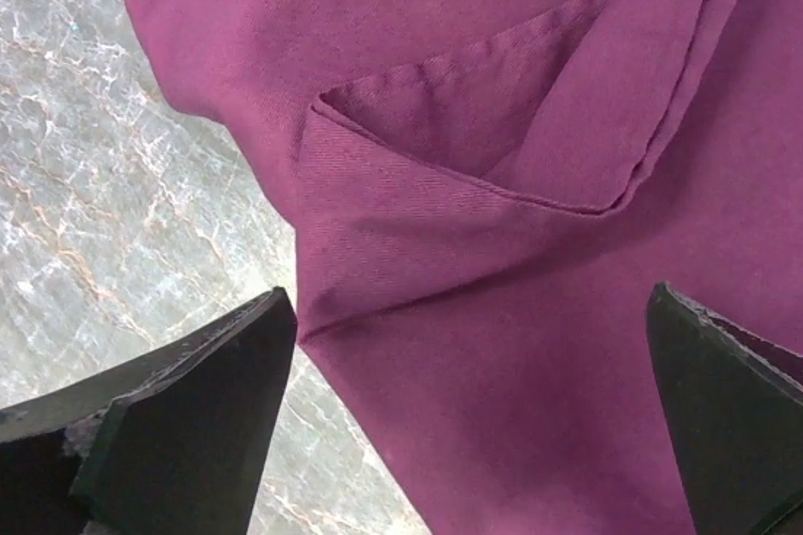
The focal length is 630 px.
[INFO] the cloth seen at (574, 91) sideways distance from gripper: 3 centimeters right
[INFO] jaw tips to the cloth seen at (574, 91) forward along the gripper's pointing direction: 6 centimeters
